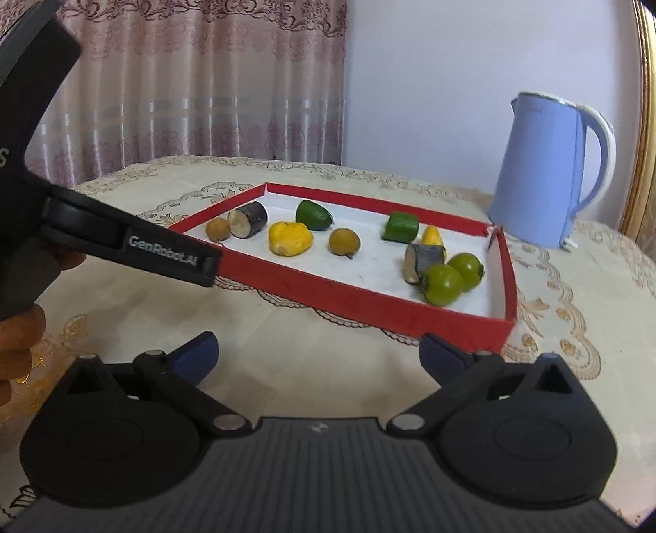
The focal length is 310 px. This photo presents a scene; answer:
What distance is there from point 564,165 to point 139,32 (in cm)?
120.9

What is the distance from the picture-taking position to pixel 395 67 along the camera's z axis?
1.082 metres

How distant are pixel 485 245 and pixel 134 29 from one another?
1.141m

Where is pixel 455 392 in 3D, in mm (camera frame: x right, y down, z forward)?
(33, 32, 65)

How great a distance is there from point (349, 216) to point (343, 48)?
121.8 cm

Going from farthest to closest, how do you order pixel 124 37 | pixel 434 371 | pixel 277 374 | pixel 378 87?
1. pixel 378 87
2. pixel 124 37
3. pixel 277 374
4. pixel 434 371

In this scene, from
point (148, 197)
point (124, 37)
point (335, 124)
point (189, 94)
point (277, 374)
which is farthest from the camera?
point (335, 124)

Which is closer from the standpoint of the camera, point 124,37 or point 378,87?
point 124,37

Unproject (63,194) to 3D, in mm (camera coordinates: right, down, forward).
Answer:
(-94, -24, 81)

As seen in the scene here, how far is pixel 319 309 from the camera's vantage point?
23.7 centimetres

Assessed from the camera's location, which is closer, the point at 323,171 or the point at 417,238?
the point at 417,238

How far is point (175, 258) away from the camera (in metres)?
0.119

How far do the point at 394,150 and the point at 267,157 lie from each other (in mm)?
547

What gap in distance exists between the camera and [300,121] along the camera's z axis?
1270mm

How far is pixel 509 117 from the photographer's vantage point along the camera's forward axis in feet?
2.899

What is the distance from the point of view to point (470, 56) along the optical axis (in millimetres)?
865

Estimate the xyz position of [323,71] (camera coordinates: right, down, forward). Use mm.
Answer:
(17, -866, 1208)

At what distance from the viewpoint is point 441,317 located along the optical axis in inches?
7.49

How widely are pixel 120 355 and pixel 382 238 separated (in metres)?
0.291

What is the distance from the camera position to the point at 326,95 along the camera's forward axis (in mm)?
1281

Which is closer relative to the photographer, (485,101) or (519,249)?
(519,249)

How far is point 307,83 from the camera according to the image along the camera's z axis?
1.192m

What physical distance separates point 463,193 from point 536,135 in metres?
0.245
